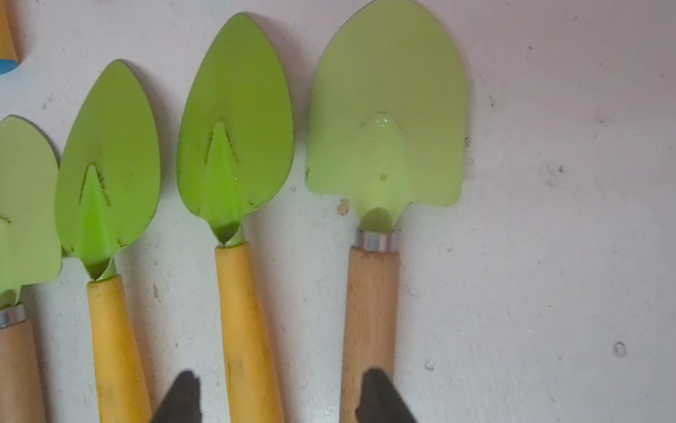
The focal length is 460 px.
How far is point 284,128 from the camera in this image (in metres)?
0.207

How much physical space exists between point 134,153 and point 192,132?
0.105ft

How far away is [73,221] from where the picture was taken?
224 mm

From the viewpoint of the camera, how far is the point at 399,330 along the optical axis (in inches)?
9.20

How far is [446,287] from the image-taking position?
0.754 ft

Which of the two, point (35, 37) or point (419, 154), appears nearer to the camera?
point (419, 154)

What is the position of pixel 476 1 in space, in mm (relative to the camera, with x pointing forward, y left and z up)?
(219, -66, 95)

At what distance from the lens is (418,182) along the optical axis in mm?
218

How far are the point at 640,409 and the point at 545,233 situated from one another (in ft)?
0.244

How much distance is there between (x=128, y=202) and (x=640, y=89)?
24.1 centimetres

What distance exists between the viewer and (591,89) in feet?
0.710

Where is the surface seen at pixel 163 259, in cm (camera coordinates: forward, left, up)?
(24.5, 9.7, -2.4)

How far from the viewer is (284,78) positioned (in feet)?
0.694

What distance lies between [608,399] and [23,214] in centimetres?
29.8

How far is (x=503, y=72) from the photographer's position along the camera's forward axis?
8.66 inches

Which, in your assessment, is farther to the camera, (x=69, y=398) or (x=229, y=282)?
(x=69, y=398)

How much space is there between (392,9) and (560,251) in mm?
130

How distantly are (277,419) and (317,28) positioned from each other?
0.178m

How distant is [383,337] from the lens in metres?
0.218

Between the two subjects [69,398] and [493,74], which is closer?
[493,74]

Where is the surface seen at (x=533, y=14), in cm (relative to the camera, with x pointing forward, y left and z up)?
(21.7, -9.0, 8.7)
